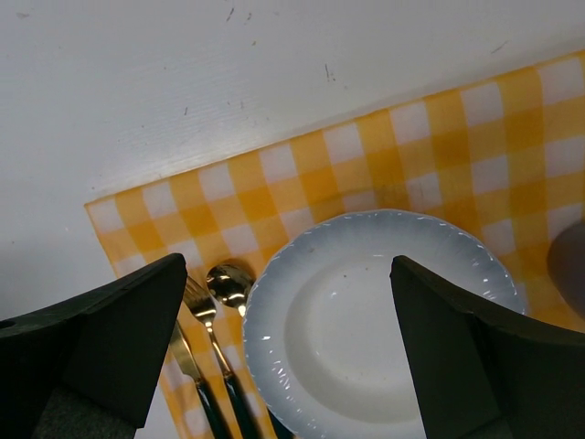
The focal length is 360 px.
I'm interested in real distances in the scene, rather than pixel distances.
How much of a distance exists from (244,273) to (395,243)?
12.1 centimetres

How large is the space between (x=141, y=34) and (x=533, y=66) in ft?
0.936

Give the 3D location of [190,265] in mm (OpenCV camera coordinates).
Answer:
(-93, 41, 303)

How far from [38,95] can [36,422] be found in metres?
0.310

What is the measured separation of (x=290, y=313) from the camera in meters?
0.279

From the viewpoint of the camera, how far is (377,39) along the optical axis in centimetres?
25.8

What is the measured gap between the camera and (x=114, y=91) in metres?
0.287

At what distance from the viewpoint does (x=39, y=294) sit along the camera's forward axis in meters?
0.333

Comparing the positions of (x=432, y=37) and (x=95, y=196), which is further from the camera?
(x=95, y=196)

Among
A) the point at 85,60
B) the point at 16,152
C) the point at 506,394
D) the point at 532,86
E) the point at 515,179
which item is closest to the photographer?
the point at 506,394

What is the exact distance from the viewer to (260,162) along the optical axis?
269mm

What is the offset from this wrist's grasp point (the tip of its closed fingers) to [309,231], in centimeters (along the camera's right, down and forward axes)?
(1.2, -0.9, 10.3)

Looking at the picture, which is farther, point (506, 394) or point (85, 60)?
point (85, 60)

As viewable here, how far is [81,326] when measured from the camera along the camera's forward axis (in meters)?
0.084

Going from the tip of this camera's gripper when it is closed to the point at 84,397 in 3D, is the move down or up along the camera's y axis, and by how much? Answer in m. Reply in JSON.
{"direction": "down", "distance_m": 0.024}

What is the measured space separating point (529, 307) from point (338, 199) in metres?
0.175

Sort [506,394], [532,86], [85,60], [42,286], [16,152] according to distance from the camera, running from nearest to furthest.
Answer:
[506,394] → [532,86] → [85,60] → [16,152] → [42,286]

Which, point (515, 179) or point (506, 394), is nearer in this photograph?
point (506, 394)

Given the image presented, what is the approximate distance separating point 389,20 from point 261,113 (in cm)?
11.4

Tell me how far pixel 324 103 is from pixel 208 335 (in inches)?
8.66

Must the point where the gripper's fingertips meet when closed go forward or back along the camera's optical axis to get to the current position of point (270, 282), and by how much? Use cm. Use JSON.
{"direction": "forward", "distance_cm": 11.6}

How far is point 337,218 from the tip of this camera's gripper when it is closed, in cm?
10.5

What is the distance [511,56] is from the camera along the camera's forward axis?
25.1 cm

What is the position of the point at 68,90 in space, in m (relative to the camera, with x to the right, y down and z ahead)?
(-0.191, -0.104, 0.291)

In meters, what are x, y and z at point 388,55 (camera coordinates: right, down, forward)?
(0.064, -0.118, 0.260)

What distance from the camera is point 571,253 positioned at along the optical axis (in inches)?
9.73

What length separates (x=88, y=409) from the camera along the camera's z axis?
86 millimetres
